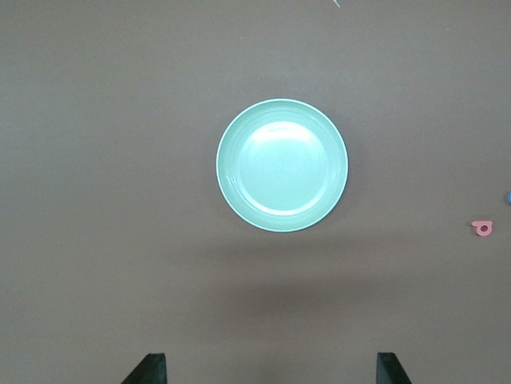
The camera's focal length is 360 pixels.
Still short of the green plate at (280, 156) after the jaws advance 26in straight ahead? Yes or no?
no
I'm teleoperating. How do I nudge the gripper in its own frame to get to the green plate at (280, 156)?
0.5in left, then 5.3in up, then 15.8in forward
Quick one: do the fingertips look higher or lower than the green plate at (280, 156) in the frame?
lower
